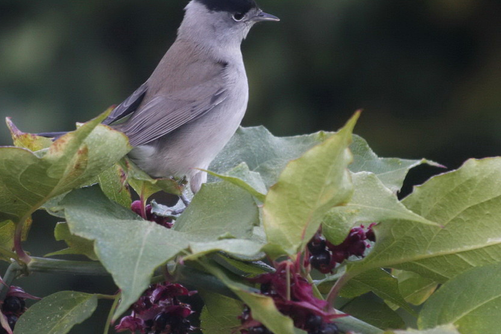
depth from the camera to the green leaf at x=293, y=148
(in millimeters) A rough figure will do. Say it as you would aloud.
five hundred twelve millimetres
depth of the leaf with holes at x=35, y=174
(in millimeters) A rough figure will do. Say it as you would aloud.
four hundred twenty-three millimetres
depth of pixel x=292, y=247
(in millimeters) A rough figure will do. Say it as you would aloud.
four hundred eight millimetres
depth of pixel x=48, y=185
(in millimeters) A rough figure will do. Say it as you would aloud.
four hundred twenty-six millimetres
